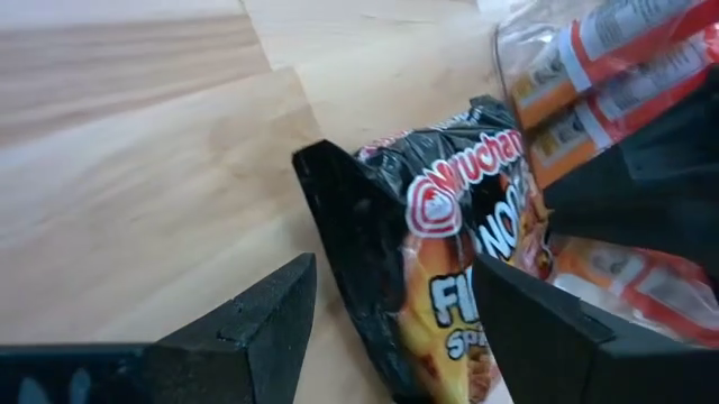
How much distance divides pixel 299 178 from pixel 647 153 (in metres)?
0.143

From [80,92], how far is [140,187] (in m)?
0.026

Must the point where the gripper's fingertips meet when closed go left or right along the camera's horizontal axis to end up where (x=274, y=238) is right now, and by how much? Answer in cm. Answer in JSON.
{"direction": "left", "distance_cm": 3.9}

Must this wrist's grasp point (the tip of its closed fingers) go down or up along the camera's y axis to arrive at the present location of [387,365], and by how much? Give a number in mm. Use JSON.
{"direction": "down", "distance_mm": 37}

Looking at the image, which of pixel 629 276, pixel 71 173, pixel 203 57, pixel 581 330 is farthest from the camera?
pixel 629 276

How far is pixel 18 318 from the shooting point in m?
0.076

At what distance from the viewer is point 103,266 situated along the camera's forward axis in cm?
8.7

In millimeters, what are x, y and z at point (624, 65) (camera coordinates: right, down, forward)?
(140, -75, 193)

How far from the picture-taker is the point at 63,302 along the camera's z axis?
0.266ft

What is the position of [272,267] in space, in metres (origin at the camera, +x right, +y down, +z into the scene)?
(-0.029, 0.020, 0.118)

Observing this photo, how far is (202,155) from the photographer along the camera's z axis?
0.345ft

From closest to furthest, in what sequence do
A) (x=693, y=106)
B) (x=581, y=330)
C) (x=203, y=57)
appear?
(x=581, y=330) < (x=203, y=57) < (x=693, y=106)

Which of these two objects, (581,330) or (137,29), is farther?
(137,29)

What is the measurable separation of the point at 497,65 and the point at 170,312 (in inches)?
9.37

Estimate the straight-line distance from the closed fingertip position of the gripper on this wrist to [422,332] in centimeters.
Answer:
2.7

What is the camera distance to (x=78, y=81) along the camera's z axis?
8.6 centimetres

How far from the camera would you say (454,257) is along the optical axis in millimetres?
123

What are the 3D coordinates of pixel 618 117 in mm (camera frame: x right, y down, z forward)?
(152, -53, 214)

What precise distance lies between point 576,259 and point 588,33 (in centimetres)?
15.9

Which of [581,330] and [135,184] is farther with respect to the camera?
[135,184]

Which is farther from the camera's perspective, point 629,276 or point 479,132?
point 629,276

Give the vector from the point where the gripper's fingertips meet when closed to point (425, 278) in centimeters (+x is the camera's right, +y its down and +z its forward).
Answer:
(1.0, 0.5, 0.9)

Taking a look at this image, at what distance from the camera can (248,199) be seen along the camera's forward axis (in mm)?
114

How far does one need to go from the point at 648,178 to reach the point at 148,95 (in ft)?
0.584

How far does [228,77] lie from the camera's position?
0.369 ft

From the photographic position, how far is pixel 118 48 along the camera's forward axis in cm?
9.2

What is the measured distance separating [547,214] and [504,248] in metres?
0.054
